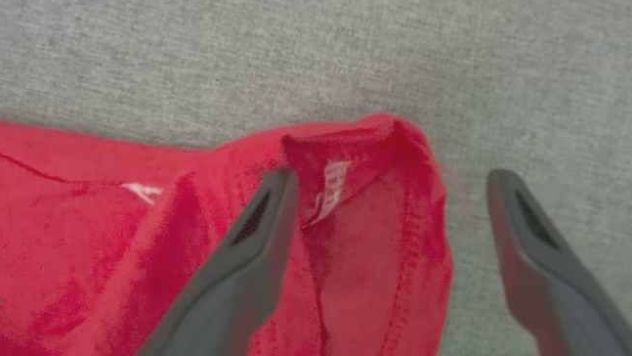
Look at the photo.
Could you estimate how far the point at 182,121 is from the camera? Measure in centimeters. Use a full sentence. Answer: Relative to the camera, the point at 182,121 sits at a depth of 13.9 cm.
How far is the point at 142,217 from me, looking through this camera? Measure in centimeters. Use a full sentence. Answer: From the lens, the point at 142,217 is about 13.0 cm away.
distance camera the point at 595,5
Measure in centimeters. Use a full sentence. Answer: The z-distance from the camera to the point at 595,5 is 13.3 cm.
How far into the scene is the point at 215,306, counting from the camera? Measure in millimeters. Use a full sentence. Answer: The point at 215,306 has a depth from the camera of 76 mm.
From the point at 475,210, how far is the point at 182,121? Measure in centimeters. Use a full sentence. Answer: distance from the point at 475,210 to the point at 182,121 is roughly 8.7 cm
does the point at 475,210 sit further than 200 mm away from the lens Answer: no
